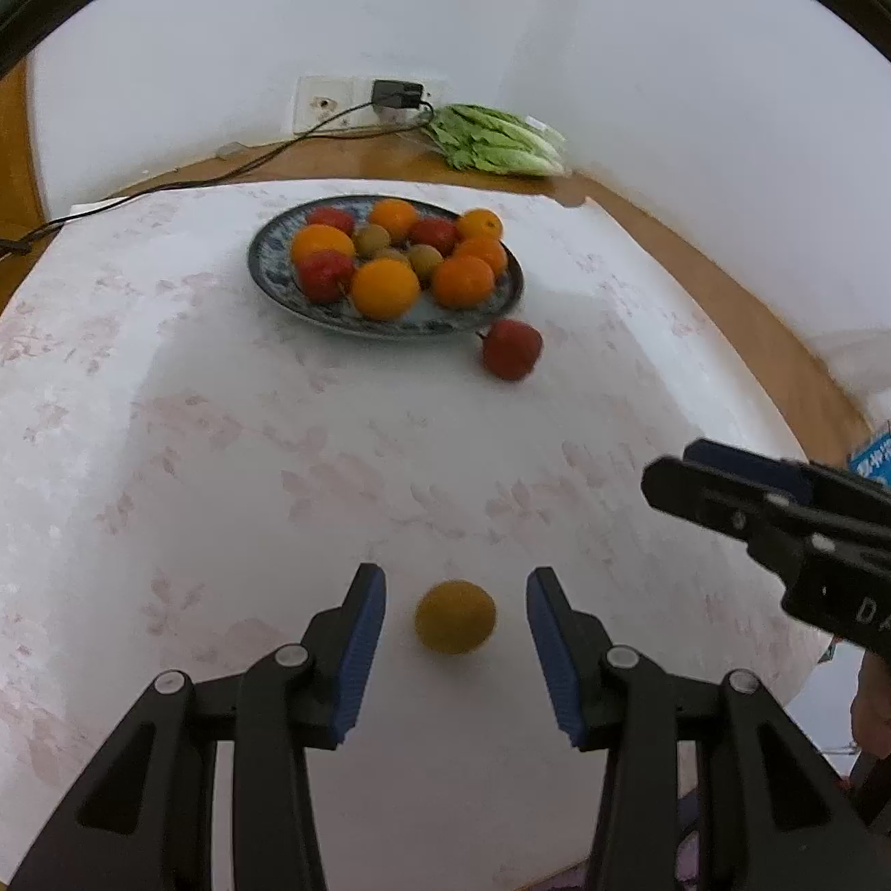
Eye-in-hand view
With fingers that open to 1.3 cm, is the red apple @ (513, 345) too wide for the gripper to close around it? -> Yes.
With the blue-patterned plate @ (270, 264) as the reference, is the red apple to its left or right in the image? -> Right.
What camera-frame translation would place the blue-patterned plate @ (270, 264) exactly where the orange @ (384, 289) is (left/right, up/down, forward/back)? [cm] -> Right: 7.6 cm, down: 3.4 cm and back: 2.0 cm.
